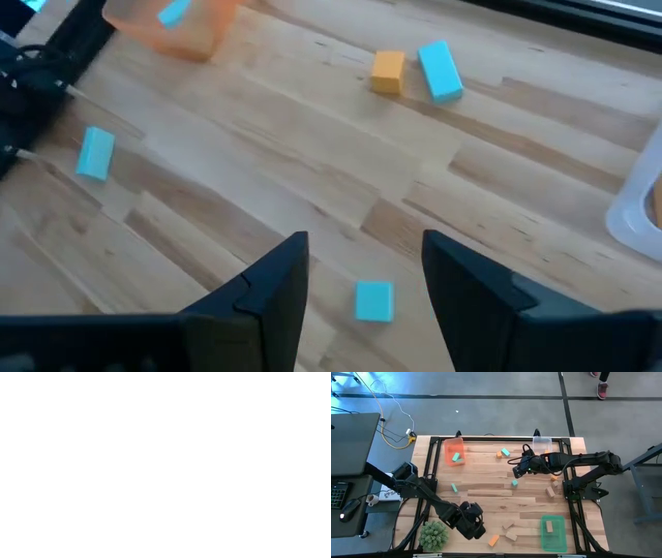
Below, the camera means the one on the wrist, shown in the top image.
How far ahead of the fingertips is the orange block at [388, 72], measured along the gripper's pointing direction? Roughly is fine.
26 centimeters
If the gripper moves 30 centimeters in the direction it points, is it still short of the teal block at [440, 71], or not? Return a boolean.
false
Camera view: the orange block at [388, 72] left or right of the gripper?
right
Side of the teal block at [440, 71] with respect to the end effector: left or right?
right
